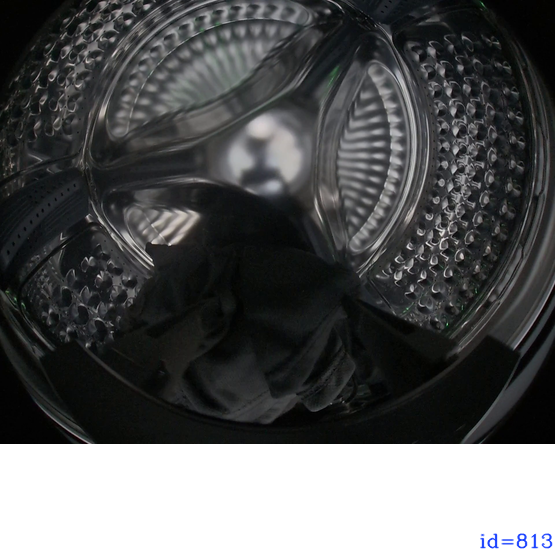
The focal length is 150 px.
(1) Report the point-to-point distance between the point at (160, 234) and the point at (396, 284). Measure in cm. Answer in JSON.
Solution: {"result_cm": 36.3}
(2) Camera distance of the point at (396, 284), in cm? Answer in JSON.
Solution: {"result_cm": 19.0}
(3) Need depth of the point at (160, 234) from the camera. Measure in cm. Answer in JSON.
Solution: {"result_cm": 17.6}
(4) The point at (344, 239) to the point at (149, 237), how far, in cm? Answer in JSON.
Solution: {"result_cm": 28.7}
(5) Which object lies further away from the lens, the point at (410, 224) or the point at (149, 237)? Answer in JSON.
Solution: {"result": "point at (410, 224)"}
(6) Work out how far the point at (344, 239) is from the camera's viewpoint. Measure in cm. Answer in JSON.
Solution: {"result_cm": 21.3}
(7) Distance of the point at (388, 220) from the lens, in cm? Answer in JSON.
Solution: {"result_cm": 23.3}
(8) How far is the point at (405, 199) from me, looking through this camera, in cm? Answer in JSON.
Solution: {"result_cm": 21.2}
